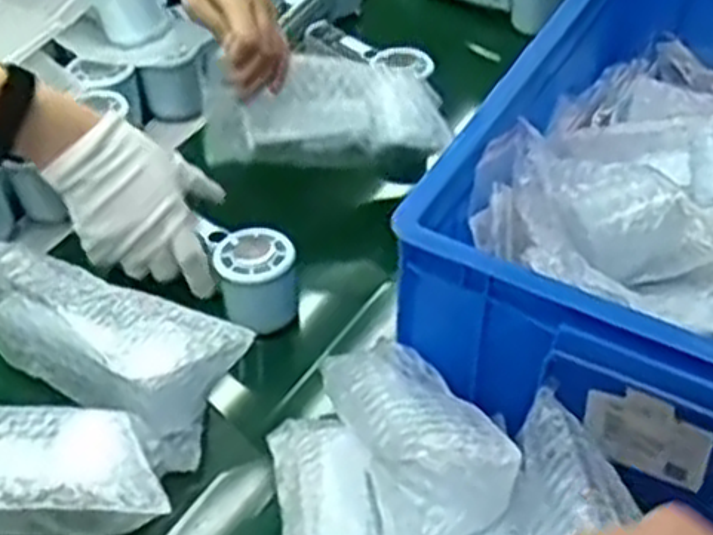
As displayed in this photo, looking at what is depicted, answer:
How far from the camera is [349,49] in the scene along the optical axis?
3.213ft

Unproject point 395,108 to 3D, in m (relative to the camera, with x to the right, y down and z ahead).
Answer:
(0.031, -0.125, 0.835)

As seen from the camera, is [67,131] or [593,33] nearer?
[67,131]

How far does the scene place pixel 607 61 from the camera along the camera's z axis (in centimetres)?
93.5

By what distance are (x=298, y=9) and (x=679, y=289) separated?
1.844ft

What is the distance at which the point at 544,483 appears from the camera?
1.913ft

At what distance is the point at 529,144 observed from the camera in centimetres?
73.1

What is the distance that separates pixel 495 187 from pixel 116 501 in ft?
1.03

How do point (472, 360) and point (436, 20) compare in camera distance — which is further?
point (436, 20)

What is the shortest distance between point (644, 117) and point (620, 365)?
0.26 m

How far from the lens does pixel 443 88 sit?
1249 millimetres

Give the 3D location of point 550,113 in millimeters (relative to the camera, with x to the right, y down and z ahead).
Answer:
(142, -113, 767)

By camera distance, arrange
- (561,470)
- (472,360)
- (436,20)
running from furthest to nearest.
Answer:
1. (436,20)
2. (472,360)
3. (561,470)

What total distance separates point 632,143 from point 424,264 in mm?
212

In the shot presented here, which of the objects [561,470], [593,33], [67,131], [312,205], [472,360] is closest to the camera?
[561,470]

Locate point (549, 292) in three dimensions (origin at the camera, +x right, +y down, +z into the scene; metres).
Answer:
(0.107, 0.014, 0.581)

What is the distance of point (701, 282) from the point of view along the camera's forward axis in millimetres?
595

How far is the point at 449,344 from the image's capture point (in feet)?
2.18

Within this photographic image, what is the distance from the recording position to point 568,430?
590mm

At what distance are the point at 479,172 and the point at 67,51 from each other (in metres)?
0.41

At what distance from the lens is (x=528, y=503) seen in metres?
0.58

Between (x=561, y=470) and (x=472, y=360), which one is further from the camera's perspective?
(x=472, y=360)

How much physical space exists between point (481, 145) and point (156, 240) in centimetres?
24.6
